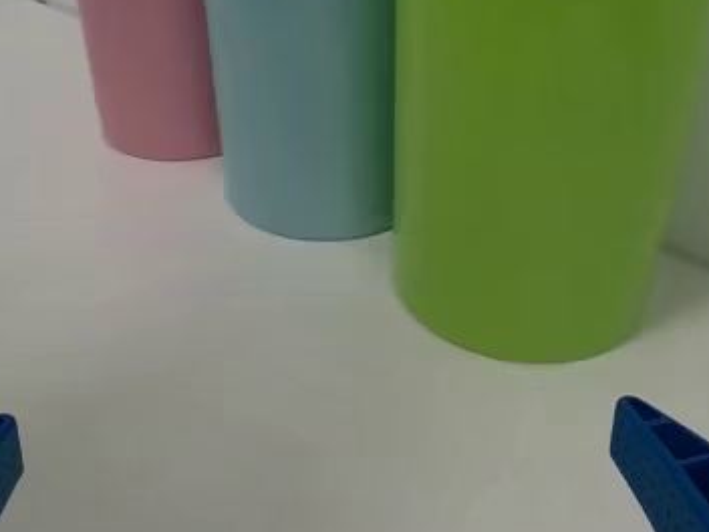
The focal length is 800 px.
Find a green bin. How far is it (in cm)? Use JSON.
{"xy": [546, 81], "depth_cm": 34.6}
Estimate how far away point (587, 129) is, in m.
0.354
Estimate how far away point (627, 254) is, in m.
0.397
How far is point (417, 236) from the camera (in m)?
0.437
